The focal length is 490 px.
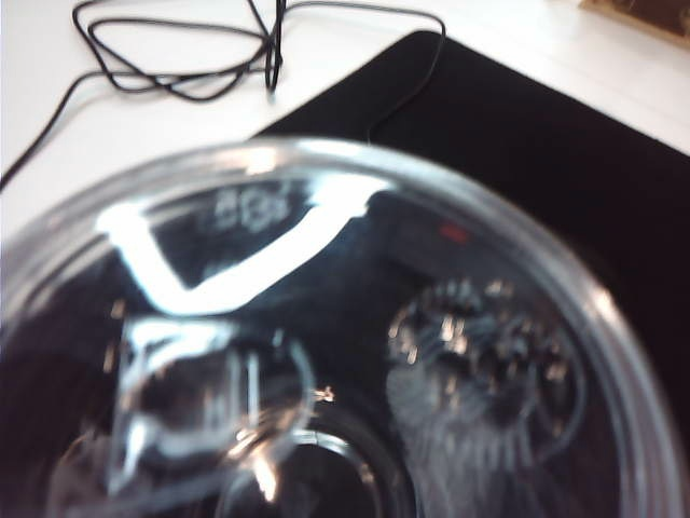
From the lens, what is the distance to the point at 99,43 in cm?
30.3

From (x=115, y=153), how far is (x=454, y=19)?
0.874 ft

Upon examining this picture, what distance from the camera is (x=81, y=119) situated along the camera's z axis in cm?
26.4

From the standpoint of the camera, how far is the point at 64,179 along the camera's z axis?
0.238 m

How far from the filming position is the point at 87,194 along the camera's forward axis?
0.231 metres

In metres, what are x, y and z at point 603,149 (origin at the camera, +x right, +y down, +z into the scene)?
(0.149, -0.066, 0.295)

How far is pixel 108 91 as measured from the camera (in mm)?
281

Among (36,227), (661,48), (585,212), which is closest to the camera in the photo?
(36,227)

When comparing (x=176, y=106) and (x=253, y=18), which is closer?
(x=176, y=106)

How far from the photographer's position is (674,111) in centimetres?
33.3

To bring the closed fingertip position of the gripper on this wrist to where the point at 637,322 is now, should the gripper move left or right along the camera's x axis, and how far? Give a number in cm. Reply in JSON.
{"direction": "right", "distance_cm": 13.8}

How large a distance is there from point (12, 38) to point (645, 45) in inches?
17.64

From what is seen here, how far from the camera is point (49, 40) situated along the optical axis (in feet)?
0.996

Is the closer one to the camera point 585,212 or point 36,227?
point 36,227

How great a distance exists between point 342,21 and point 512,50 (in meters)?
0.126

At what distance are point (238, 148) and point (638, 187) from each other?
0.732 feet

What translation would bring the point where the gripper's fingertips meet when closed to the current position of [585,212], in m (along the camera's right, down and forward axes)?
(0.132, -0.064, 0.166)

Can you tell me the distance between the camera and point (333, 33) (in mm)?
343

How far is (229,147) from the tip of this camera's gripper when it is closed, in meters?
0.200

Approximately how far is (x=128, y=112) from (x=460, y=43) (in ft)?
0.744

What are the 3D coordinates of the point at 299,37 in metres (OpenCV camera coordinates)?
(-0.038, -0.153, 0.337)

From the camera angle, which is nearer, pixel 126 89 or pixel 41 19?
pixel 126 89

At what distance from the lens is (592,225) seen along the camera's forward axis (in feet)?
0.838

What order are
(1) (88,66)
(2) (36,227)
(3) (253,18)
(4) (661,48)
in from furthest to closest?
(4) (661,48) → (3) (253,18) → (1) (88,66) → (2) (36,227)

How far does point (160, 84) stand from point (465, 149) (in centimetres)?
18.1

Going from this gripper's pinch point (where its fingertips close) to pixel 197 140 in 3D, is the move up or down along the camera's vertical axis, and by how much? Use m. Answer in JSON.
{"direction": "up", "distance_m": 0.102}

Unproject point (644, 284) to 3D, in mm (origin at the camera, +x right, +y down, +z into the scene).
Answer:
(139, 12, 237)
